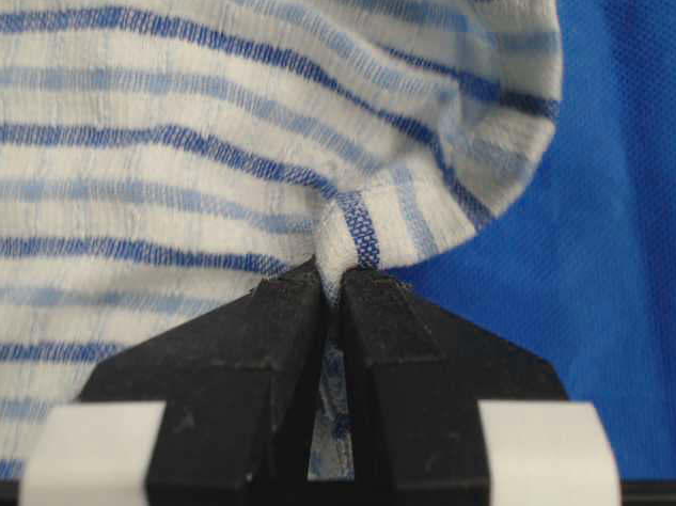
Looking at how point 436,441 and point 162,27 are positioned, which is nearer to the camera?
point 436,441

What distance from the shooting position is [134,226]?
149mm

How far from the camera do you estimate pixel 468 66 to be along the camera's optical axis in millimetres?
150

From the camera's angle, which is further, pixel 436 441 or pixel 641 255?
pixel 641 255

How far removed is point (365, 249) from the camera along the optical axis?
0.450ft

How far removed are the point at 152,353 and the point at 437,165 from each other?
8.1 centimetres

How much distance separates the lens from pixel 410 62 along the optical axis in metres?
0.15

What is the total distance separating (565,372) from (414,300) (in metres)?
0.06

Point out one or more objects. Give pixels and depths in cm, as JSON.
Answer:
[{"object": "towel", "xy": [188, 159], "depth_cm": 15.2}]

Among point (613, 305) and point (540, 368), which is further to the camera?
point (613, 305)

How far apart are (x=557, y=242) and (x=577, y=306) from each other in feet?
0.05

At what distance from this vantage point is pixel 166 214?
0.491ft

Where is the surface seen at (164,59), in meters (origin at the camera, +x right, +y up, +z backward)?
(-0.039, 0.044, -0.153)

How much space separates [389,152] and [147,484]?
10.3 centimetres

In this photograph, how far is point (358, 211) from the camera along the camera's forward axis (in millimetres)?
140

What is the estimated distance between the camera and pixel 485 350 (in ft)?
0.32

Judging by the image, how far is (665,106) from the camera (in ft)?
0.54

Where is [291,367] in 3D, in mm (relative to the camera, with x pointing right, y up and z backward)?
(-7, -17, -98)
